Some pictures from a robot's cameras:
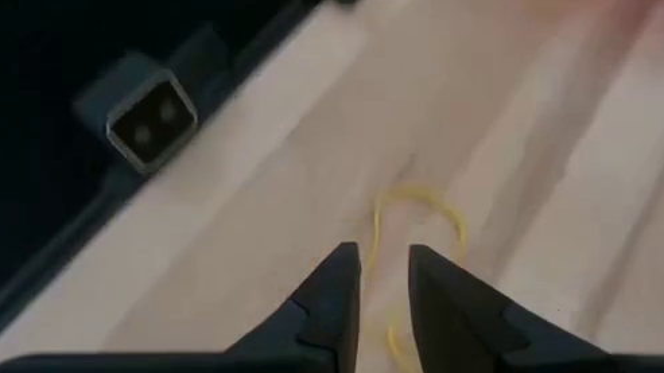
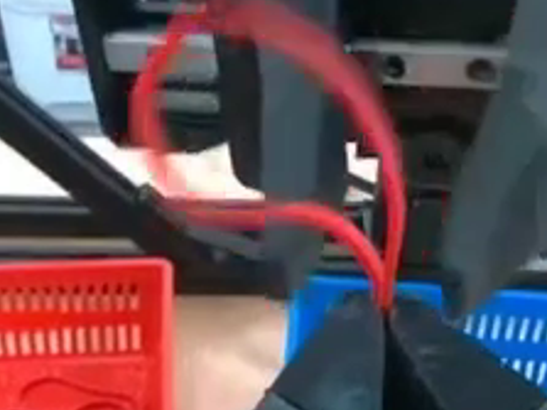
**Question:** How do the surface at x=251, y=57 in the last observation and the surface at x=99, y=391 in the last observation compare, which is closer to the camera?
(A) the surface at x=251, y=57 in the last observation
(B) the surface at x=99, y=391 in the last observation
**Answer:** (A)

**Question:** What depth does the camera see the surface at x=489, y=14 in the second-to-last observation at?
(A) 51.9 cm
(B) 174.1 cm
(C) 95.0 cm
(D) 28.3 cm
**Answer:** (D)

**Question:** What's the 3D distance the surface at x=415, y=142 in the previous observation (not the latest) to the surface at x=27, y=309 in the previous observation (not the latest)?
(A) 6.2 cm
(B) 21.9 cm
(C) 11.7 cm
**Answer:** (B)

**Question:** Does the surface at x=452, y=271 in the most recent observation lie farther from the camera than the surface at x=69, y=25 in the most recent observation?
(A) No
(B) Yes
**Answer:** (A)

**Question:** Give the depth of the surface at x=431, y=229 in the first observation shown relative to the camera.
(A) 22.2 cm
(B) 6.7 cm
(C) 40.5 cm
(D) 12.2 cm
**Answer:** (A)

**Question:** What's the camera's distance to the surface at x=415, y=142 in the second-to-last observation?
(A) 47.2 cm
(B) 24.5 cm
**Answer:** (B)

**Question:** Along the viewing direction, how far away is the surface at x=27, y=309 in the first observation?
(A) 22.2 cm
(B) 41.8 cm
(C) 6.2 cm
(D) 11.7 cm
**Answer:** (A)

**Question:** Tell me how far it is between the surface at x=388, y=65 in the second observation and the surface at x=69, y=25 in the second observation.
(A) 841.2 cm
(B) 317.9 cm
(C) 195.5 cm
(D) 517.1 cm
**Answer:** (C)

